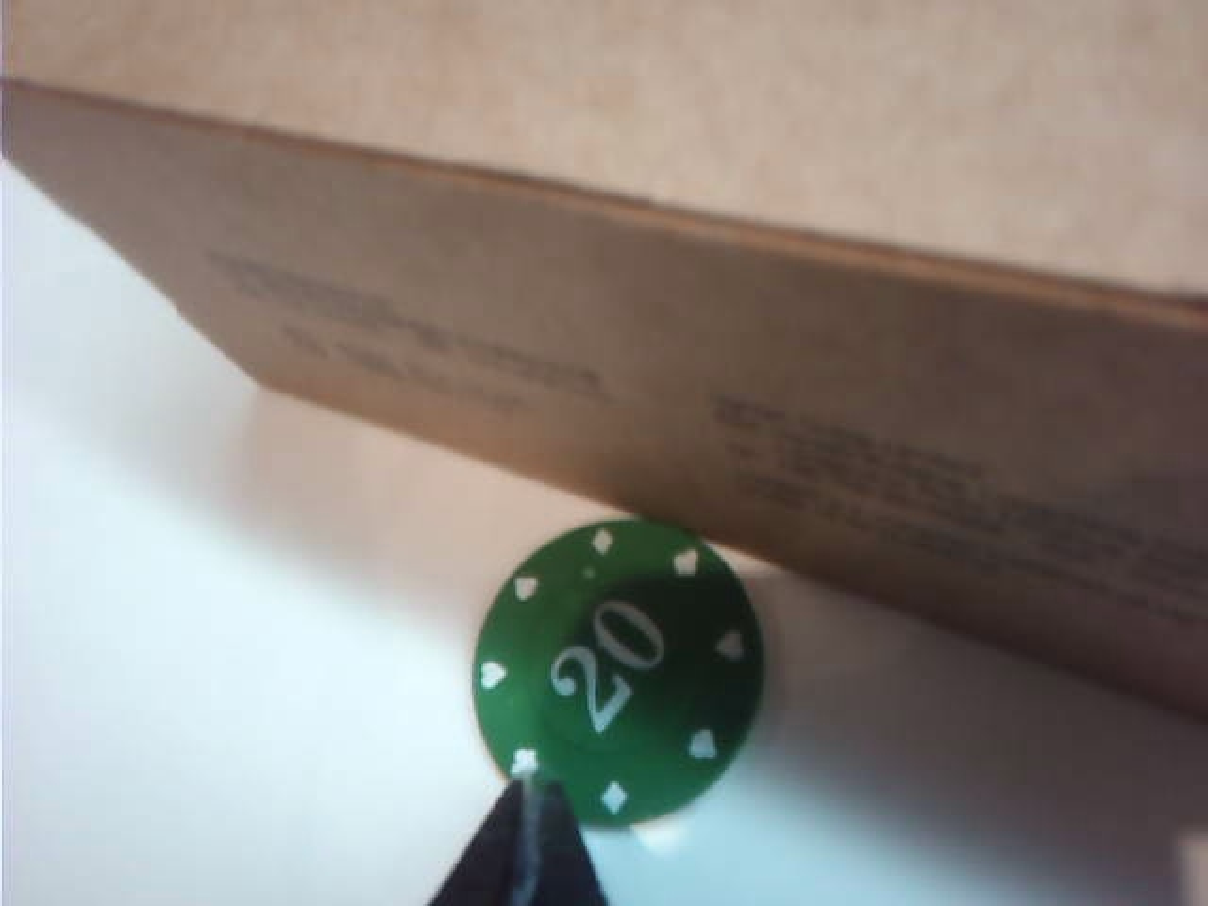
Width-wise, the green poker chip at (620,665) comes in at 39 millimetres.
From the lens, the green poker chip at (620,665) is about 111 millimetres away.
